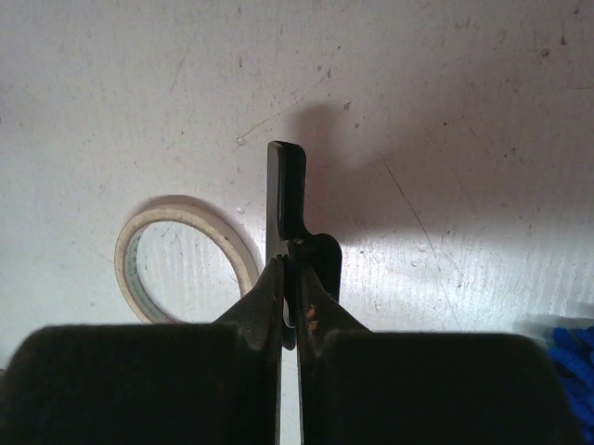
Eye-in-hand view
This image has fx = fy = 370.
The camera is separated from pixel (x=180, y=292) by 22.6 cm.
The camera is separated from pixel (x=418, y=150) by 15.9 cm.
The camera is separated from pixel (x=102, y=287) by 24.6 cm.
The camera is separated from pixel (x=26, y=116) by 21.9 cm.
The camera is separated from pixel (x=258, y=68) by 16.9 cm.
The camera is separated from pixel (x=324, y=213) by 18.1 cm.
